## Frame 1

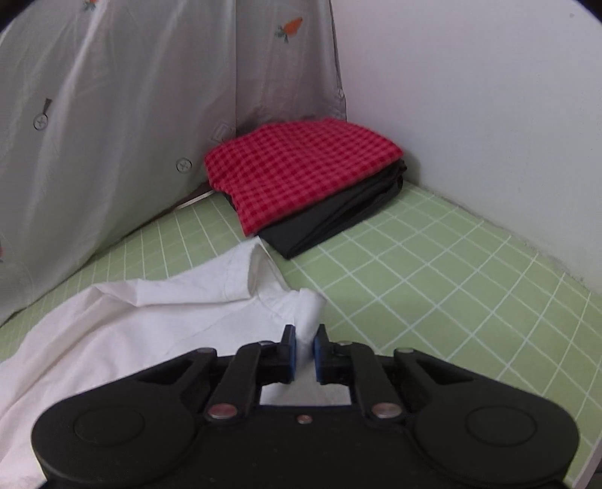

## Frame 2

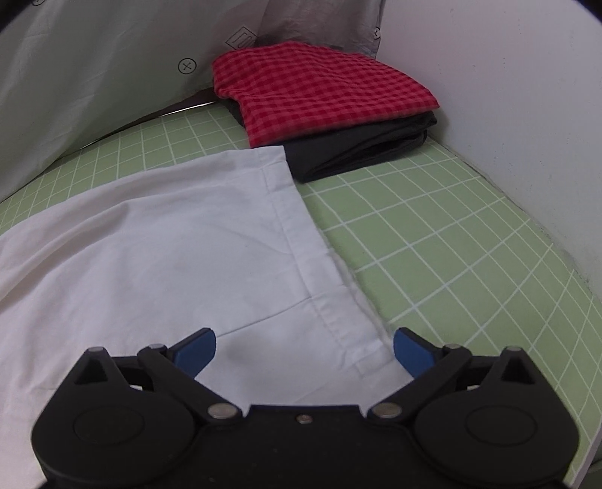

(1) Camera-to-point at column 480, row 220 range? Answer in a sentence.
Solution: The point at column 480, row 220 appears at a camera distance of 25.9 cm.
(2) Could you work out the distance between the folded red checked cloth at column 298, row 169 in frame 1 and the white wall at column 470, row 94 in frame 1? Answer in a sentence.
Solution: The distance from the folded red checked cloth at column 298, row 169 in frame 1 to the white wall at column 470, row 94 in frame 1 is 26.3 cm.
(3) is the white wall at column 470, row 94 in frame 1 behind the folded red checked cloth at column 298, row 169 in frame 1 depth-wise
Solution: nope
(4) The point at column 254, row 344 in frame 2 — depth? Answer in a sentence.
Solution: The point at column 254, row 344 in frame 2 appears at a camera distance of 15.8 cm.
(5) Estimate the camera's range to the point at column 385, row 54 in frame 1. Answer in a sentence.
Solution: From where the picture was taken, the point at column 385, row 54 in frame 1 is about 32.3 cm away.
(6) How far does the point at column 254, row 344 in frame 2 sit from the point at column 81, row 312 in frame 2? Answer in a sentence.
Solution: The straight-line distance between the point at column 81, row 312 in frame 2 and the point at column 254, row 344 in frame 2 is 13.2 cm.
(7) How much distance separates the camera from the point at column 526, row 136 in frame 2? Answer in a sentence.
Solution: The distance between the camera and the point at column 526, row 136 in frame 2 comes out to 23.6 cm.
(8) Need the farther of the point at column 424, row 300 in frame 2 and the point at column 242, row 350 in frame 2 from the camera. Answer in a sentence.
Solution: Comparing the point at column 424, row 300 in frame 2 with the point at column 242, row 350 in frame 2, the object at greater depth is the point at column 424, row 300 in frame 2.
